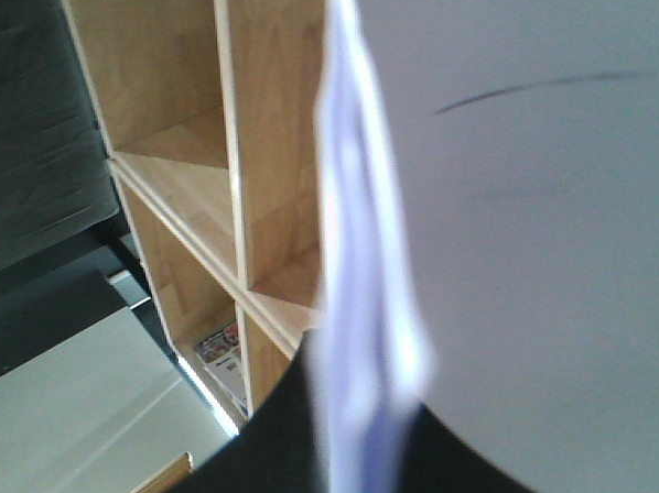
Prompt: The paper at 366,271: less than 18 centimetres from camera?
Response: yep

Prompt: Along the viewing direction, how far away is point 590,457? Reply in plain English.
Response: Looks like 23.7 centimetres.

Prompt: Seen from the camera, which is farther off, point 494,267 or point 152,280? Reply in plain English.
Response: The more distant is point 152,280.

